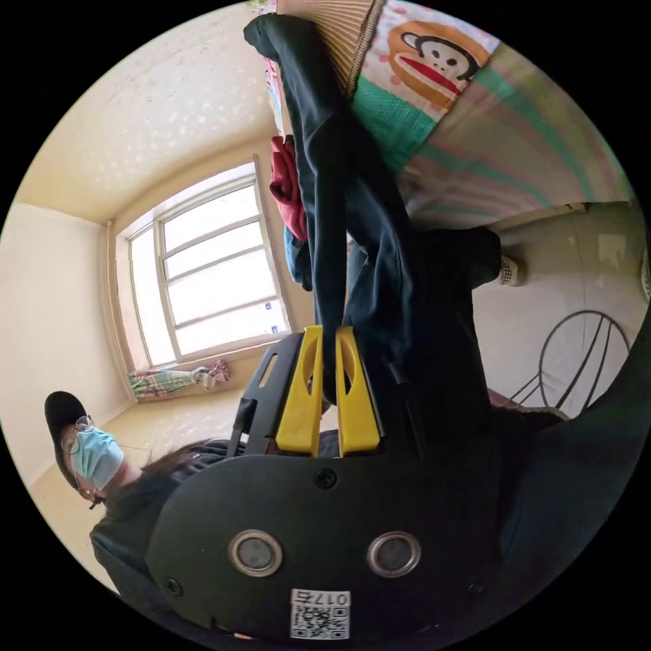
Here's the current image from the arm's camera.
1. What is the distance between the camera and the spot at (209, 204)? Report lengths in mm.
1500 mm.
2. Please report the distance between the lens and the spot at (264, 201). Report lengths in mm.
1373 mm.
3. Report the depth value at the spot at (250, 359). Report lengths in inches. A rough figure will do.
65 in.
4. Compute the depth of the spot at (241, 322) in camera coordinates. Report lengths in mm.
1699 mm.
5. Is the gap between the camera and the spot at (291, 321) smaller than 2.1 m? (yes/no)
Yes.
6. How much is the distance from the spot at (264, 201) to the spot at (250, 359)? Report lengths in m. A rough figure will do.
1.42 m.
